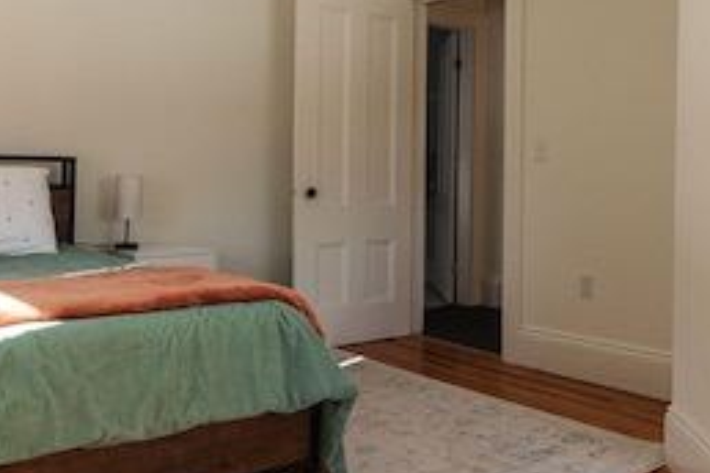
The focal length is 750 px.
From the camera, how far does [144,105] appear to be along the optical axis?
4.01 meters

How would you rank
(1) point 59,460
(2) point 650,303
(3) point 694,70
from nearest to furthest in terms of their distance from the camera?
1. (1) point 59,460
2. (3) point 694,70
3. (2) point 650,303

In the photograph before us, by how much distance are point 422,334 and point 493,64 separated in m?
2.25

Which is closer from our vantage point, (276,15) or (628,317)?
(628,317)

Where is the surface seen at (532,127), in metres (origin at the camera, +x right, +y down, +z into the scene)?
(0.96, -0.59, 3.91)

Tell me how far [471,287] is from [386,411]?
270cm

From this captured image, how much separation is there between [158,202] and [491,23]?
3.02 meters

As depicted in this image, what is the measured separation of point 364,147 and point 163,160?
1129mm

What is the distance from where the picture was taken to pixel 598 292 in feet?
11.9

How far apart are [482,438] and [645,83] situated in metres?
1.76

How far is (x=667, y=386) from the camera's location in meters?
3.34

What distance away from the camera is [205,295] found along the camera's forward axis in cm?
193

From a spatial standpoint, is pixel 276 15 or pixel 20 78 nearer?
pixel 20 78

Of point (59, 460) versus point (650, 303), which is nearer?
point (59, 460)

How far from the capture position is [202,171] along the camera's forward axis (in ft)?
13.9

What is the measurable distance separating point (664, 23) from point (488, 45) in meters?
2.55

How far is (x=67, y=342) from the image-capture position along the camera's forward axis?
1.70m

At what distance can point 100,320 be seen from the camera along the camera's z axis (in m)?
1.77

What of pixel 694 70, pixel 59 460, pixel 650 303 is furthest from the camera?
pixel 650 303

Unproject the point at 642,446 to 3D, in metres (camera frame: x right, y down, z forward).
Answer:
(1.08, 0.77, 2.79)

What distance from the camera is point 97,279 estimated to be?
2.19 m

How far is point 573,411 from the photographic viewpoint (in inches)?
127

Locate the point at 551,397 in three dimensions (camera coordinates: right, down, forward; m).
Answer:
(0.91, 0.72, 3.44)
